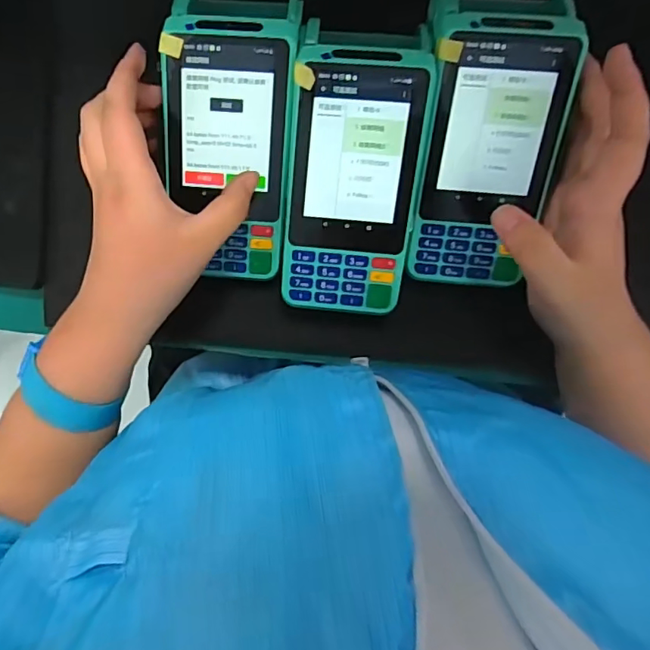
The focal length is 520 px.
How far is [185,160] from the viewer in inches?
11.88

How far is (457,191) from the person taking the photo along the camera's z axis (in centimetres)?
31.5

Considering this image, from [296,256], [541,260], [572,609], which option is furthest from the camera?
[296,256]

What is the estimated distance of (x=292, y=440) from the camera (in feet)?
0.736

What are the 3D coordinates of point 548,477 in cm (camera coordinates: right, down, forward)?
(9.1, 6.3, 23.1)

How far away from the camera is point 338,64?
0.278 metres

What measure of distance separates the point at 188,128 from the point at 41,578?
23.6 centimetres

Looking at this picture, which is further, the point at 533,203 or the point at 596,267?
the point at 533,203

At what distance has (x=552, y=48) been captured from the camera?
0.930ft

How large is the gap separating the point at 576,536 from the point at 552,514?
0.035 feet

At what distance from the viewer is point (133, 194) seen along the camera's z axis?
0.257 m

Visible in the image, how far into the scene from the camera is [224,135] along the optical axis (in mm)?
297

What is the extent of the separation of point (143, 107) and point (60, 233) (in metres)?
0.111

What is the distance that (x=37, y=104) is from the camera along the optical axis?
324 mm

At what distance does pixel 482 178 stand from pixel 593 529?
189 mm

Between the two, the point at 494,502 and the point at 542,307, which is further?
the point at 542,307

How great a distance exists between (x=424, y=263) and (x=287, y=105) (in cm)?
12.6

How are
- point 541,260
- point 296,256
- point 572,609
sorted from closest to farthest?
point 572,609 → point 541,260 → point 296,256

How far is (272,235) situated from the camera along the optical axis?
0.321m

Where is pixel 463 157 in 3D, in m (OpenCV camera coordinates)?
(0.077, -0.096, 0.304)

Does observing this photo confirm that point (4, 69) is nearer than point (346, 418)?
No

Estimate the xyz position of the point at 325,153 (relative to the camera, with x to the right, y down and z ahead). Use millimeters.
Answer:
(-1, -98, 295)

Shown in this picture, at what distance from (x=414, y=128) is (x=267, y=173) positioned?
0.282ft
